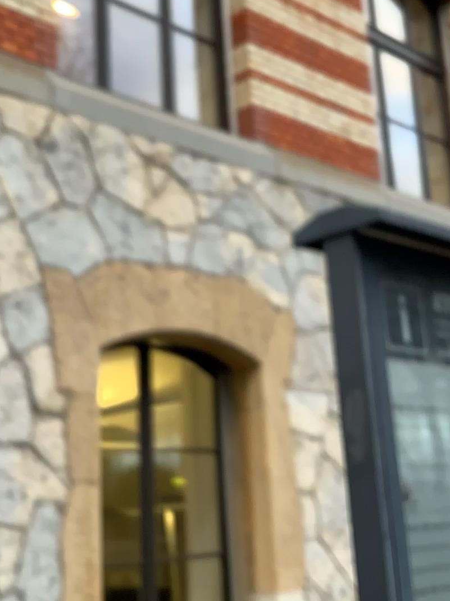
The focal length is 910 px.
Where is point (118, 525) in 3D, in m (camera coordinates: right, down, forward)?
(-0.57, 1.19, 4.94)

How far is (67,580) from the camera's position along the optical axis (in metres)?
4.57

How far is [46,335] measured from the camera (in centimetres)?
474

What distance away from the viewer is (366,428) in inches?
77.4

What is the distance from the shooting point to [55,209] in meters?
4.93

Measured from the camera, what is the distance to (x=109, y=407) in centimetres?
495

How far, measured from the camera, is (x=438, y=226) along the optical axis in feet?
7.28

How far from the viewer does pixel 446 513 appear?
2096mm

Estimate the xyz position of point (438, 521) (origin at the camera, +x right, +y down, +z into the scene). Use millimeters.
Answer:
(467, 481, 2065)

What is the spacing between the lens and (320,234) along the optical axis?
1.98m

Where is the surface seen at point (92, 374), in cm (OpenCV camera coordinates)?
(-70, 39, 489)

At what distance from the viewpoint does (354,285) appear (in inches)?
78.6
